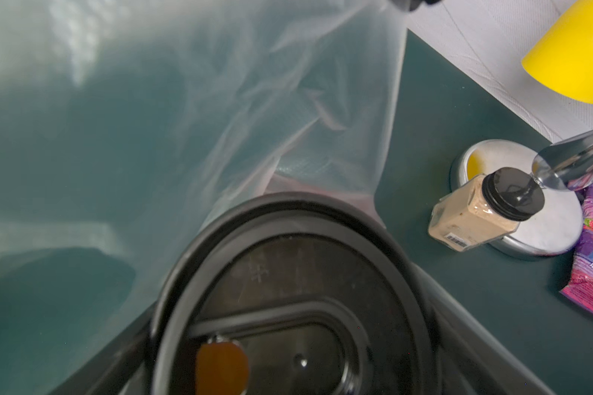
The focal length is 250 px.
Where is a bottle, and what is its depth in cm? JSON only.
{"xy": [480, 213], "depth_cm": 23.6}
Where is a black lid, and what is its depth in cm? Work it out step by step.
Position in the image: (512, 191)
Edges: (492, 208), (533, 178)
Size in the image = sqrt((533 - 492)^2 + (208 - 178)^2) = 51 px
Real size: about 4.3 cm
Depth = focal length * real size / size in the image = 250 * 4.3 / 51 = 21.1 cm
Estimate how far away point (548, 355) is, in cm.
25.5
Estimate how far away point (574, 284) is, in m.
0.273
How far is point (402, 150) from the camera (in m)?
0.362
